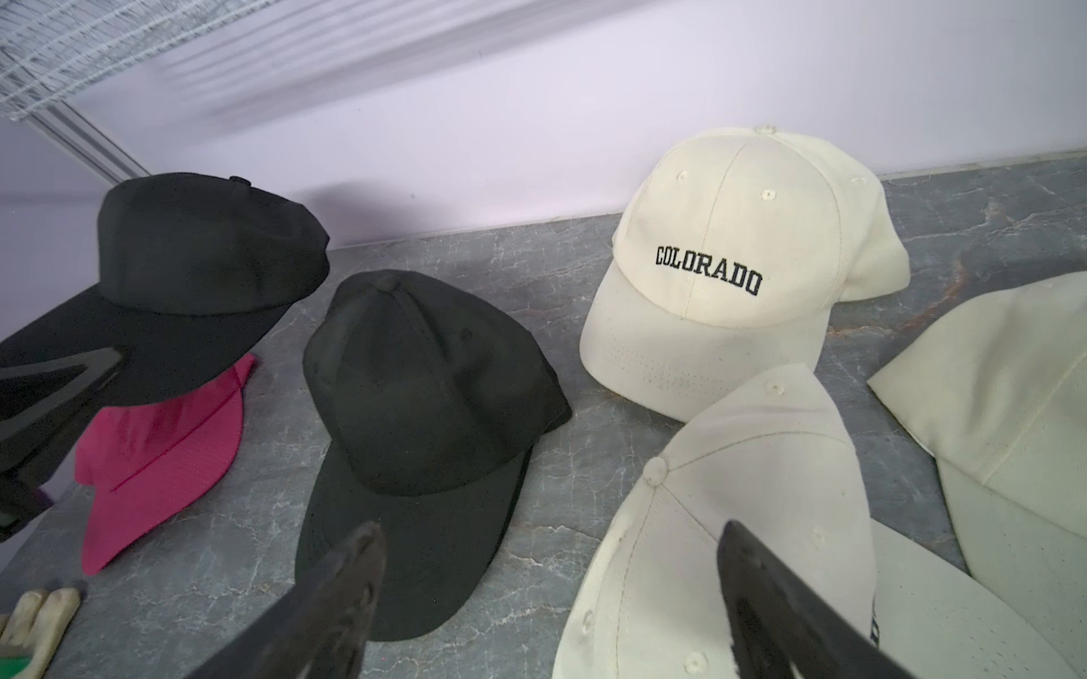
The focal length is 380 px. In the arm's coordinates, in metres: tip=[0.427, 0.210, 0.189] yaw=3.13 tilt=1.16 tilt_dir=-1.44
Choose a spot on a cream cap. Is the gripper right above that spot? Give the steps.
Cream cap: pixel (735, 499)
Where the gripper would land: (619, 597)
Error right in the picture ≈ 0.057 m
Error up in the picture ≈ 0.033 m
Picture right, in the arm's axes = (cos(yaw), sin(yaw)) = (cos(3.13), sin(3.13)) = (-1.000, 0.012)
Picture up, in the arm's axes = (-sin(yaw), cos(yaw)) = (-0.012, -1.000)
Move = error right × picture right + error up × picture up = 0.057 × (-1.000, 0.012) + 0.033 × (-0.012, -1.000) = (-0.057, -0.032) m
Goal = tip + move = (0.427, 0.210) + (-0.057, -0.032) = (0.370, 0.178) m
Distance to move = √((-0.057)² + (-0.032)²) = 0.065 m
Lined up (within 0.02 m)? 0.065 ≥ 0.02, so no
